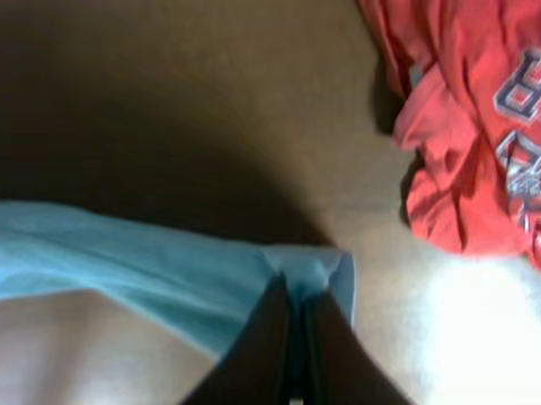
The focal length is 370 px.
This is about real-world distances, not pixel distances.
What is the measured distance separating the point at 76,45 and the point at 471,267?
464 mm

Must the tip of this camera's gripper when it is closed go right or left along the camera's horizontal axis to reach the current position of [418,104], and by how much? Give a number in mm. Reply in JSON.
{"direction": "right", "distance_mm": 121}

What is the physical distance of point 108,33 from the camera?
14.66 inches

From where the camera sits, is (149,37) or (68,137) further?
(68,137)

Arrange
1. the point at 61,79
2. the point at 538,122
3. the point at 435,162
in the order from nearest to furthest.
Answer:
the point at 538,122
the point at 435,162
the point at 61,79

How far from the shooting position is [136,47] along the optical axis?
371 mm

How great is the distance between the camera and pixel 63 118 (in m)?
0.39

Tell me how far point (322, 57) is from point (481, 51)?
14.1 centimetres

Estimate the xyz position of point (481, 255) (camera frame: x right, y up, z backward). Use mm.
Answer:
(208, -53, -343)

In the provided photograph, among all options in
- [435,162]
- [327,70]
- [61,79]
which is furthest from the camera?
[61,79]

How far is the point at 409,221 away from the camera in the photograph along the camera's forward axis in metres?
0.37

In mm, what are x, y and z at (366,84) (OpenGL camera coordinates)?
(95, 115, -350)

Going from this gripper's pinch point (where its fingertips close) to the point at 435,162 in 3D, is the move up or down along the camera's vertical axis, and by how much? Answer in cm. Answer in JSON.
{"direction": "up", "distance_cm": 7.2}

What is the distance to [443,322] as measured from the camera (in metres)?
0.38

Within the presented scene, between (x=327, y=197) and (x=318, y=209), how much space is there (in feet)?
0.05

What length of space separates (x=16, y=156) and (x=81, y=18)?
0.16m

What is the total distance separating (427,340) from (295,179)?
0.23 m

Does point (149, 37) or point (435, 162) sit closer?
point (435, 162)

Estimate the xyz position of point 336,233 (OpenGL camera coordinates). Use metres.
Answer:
(0.070, -0.032, -0.379)

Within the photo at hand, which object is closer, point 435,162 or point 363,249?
point 435,162

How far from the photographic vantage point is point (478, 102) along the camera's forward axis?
28.6cm

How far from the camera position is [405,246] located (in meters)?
0.37

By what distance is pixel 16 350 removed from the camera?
0.45m

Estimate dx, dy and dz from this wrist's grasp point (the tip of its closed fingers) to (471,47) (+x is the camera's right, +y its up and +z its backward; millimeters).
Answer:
(149, 155, -176)

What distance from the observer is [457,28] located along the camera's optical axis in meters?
0.27

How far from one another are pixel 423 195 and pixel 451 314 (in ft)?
0.45

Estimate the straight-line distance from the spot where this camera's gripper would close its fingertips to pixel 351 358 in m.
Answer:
0.04
